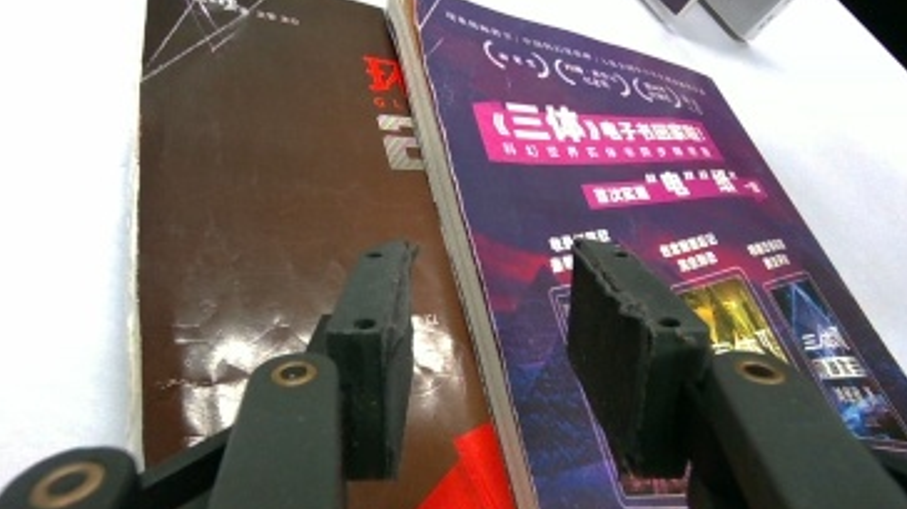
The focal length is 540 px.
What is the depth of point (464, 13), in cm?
20.7
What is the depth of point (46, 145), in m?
0.127
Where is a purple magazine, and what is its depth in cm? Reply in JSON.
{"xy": [601, 150], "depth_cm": 20.2}
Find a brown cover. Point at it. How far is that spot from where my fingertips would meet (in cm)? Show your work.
Where the fingertips would meet: pixel (493, 280), depth ≈ 11.4 cm
Brown cover: pixel (277, 193), depth ≈ 14.1 cm
Forward = object depth − fingertip depth = 14.1 − 11.4 = 2.7 cm
Right of the fingertips ≈ -5.4 cm
Down from the fingertips ≈ -2.1 cm
Straight-line distance = √(forward² + right² + down²) = √(2.7² + (-5.4)² + (-2.1)²) = 6.4 cm
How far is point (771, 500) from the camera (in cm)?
5.0
